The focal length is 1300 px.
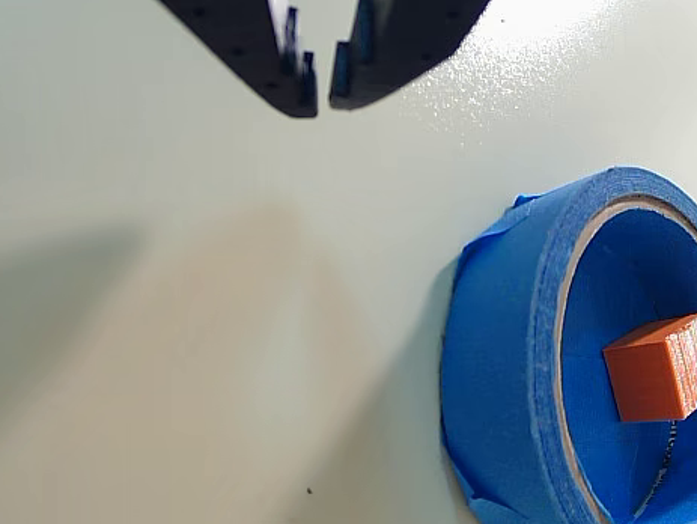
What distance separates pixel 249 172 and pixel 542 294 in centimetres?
4.0

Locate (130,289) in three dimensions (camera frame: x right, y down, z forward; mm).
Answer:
(-24, 3, 139)

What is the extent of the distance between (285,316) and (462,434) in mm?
31

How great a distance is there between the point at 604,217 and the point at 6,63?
0.081m

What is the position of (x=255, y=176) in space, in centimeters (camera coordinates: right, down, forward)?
(-1.1, -1.0, 15.1)

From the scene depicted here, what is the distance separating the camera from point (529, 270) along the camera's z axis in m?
0.163

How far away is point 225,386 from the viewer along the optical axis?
0.482 ft

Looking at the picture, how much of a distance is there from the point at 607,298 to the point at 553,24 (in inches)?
1.60

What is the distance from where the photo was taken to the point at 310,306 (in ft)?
0.512

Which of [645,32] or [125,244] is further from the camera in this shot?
[645,32]

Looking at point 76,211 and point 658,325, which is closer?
point 76,211

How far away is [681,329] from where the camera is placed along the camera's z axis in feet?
0.601

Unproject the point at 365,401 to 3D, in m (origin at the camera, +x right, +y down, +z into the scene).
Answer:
(0.002, 0.017, 0.161)

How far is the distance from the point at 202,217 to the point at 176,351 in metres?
0.016

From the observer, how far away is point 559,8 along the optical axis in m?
0.189

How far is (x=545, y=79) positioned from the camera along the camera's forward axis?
0.186 metres

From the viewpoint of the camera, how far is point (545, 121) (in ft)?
0.609

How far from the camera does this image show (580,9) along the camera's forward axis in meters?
0.193

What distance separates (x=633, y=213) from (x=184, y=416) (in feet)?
0.233

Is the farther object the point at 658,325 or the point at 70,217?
the point at 658,325

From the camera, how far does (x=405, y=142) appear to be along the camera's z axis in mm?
168
